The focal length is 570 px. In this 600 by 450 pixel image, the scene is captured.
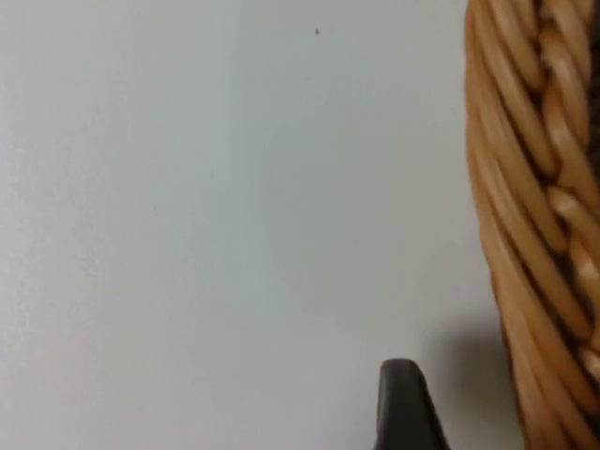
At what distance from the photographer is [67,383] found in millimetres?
140

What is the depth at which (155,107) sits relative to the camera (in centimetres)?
14.1

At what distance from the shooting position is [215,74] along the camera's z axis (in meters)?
0.142

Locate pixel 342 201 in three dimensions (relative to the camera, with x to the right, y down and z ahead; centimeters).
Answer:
(1.0, -0.9, 14.6)

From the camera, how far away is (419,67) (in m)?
0.146

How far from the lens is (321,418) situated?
0.147 meters

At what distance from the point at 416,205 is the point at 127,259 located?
7.4 centimetres

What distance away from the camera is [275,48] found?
143 millimetres

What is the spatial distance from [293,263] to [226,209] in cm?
2.2

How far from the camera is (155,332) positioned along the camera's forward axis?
5.59 inches

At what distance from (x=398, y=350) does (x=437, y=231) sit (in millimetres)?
32

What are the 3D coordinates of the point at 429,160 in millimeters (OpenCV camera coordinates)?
(32, -19, 148)

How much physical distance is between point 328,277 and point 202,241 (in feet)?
0.108

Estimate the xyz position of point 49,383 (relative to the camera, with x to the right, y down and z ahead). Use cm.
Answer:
(-6.1, 3.6, 14.0)

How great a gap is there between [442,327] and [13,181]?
111 mm

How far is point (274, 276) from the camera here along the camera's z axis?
14.4 centimetres

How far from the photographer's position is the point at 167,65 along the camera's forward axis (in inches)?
5.56
